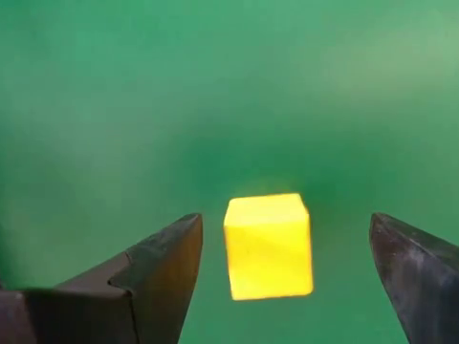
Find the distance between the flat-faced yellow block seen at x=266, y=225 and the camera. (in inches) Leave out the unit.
4.3
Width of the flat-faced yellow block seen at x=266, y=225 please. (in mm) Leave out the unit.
31
